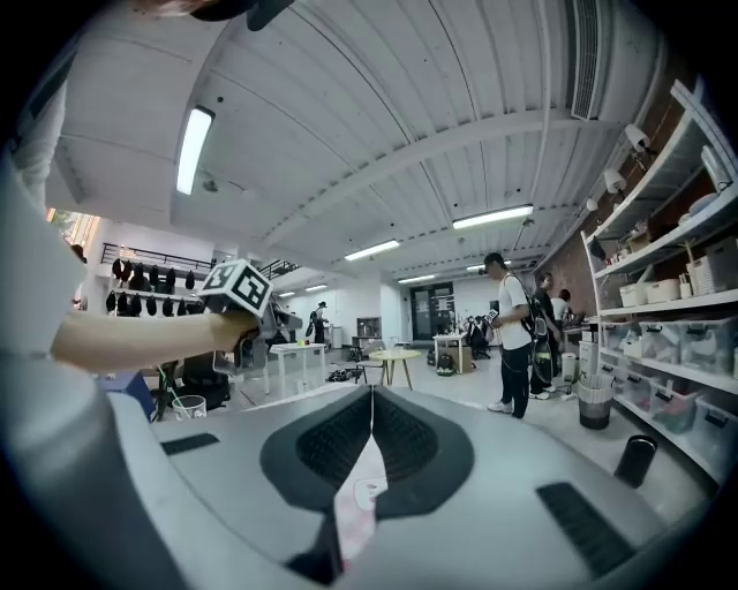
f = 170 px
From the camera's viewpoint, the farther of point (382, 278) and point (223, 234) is point (382, 278).
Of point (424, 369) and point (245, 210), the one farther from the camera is point (424, 369).
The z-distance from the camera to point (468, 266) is 4.72 meters.
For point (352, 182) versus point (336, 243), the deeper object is point (336, 243).
